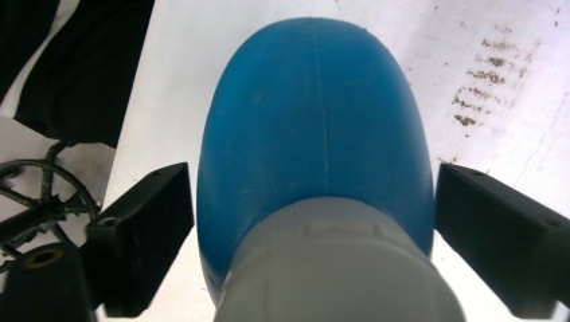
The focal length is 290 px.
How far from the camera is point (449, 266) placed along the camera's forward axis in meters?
0.24

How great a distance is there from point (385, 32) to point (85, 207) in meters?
0.91

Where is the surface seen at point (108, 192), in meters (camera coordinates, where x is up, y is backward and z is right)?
(-0.025, -0.231, -0.140)

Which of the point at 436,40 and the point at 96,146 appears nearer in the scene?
the point at 436,40

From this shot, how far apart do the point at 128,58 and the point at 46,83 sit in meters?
0.08

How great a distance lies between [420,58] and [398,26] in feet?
0.09

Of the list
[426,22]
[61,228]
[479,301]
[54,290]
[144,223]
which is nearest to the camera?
[54,290]

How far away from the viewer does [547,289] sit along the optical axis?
0.06 meters

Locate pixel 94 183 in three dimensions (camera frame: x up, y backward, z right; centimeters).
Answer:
(-7.0, -89.4, -58.4)

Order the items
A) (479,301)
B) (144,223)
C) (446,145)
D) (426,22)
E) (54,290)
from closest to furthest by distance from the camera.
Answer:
(54,290) → (144,223) → (426,22) → (446,145) → (479,301)

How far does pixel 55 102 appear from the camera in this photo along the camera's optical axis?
11.79 inches

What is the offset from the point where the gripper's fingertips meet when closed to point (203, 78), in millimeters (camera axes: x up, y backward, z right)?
(66, -99, -67)

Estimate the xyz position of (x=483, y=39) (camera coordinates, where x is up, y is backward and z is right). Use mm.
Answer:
(85, -204, 140)

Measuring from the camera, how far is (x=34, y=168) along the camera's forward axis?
2.742 feet

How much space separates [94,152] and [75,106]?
671 mm

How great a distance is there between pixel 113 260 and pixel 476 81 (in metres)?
0.24

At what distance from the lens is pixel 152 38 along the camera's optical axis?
0.20m

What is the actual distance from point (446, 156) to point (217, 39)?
192 mm

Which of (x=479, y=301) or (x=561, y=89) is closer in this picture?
(x=561, y=89)

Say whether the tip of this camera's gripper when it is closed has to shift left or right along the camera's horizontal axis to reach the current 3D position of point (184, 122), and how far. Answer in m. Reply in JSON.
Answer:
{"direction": "left", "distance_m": 0.083}

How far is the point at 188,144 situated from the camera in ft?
0.73

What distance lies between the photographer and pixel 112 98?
305 millimetres

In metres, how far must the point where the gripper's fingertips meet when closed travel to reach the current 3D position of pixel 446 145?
0.16

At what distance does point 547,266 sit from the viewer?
0.204 ft

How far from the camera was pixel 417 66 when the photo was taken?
0.21 m

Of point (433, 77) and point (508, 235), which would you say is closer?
point (508, 235)

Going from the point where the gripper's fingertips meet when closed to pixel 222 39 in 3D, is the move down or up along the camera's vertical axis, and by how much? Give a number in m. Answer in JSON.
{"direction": "up", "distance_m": 0.092}
